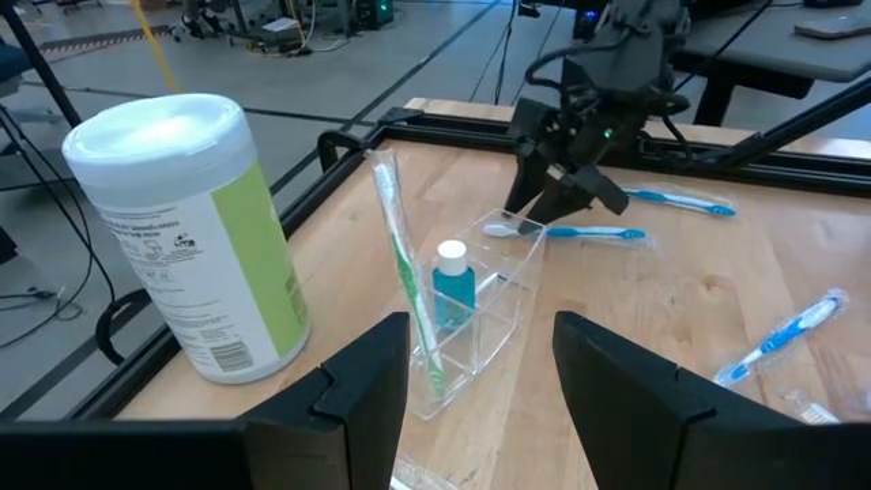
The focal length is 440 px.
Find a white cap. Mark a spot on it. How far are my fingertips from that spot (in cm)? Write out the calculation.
Where the fingertips would meet: pixel (479, 326), depth ≈ 11.0 cm
White cap: pixel (452, 247), depth ≈ 35.0 cm
Forward = object depth − fingertip depth = 35.0 − 11.0 = 24.0 cm
Right of the fingertips ≈ 0.1 cm
Down from the fingertips ≈ -2.1 cm
Straight-line distance = √(forward² + right² + down²) = √(24.0² + 0.1² + (-2.1)²) = 24.1 cm
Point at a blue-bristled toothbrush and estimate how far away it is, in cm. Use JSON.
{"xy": [818, 313], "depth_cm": 39.2}
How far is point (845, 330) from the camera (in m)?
0.39
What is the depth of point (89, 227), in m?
2.04
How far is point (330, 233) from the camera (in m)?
0.53
